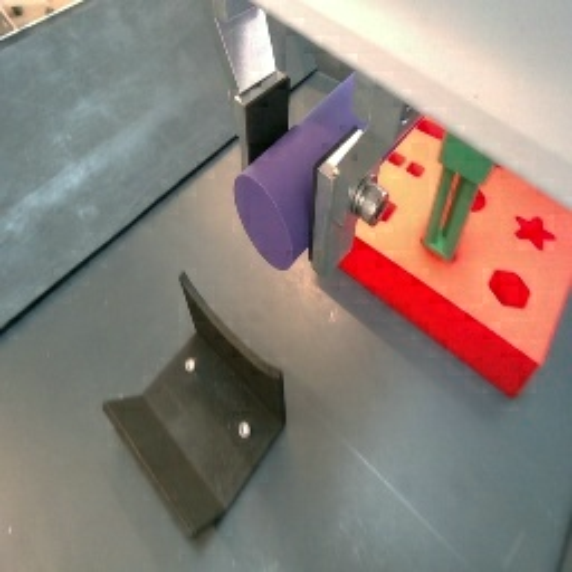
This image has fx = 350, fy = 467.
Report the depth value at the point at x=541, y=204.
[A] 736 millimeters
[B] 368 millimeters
B
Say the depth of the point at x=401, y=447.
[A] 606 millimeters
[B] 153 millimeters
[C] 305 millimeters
C
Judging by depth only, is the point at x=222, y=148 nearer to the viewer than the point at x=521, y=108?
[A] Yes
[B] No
B
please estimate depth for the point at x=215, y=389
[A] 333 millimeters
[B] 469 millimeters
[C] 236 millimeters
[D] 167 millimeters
A
